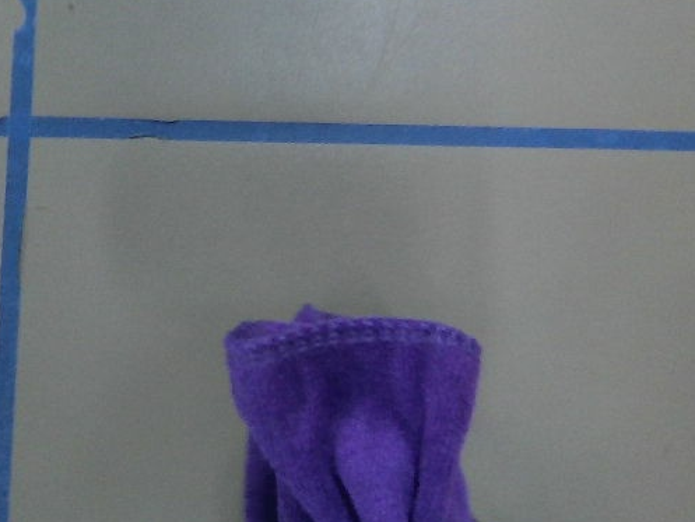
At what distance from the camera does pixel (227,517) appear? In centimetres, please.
~29.6 cm

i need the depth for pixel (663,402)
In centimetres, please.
~31.4 cm

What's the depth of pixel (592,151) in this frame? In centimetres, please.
~31.7 cm

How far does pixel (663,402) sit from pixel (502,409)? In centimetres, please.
~7.9 cm

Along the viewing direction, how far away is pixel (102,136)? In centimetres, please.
~29.9 cm

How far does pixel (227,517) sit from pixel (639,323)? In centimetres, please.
~21.5 cm

